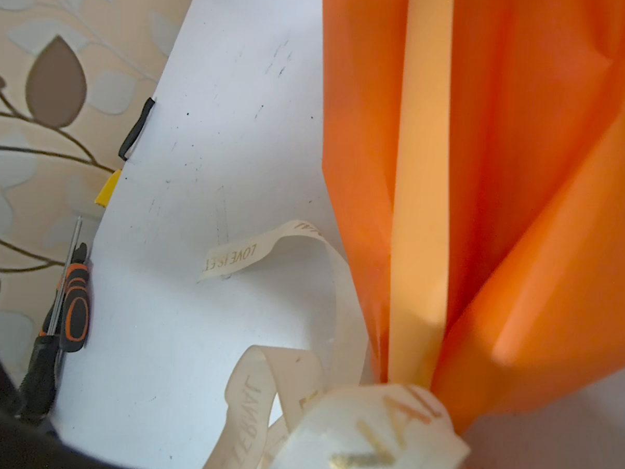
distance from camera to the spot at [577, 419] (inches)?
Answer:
The camera is 4.0 inches from the spot at [577, 419].
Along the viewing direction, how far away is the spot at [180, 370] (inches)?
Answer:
I'd say 11.7 inches.
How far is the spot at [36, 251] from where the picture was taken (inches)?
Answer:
Its depth is about 23.3 inches.
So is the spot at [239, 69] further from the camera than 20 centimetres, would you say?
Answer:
Yes
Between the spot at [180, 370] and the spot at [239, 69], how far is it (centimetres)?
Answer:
Best guess: 27.3 centimetres.
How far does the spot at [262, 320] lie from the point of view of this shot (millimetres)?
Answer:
Roughly 241 millimetres.
